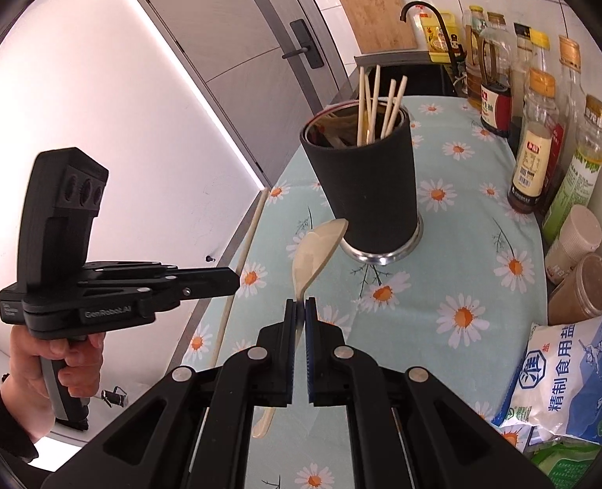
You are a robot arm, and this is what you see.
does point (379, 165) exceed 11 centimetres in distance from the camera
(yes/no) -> Yes
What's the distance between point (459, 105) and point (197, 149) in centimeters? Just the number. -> 147.5
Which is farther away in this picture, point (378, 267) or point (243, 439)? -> point (378, 267)
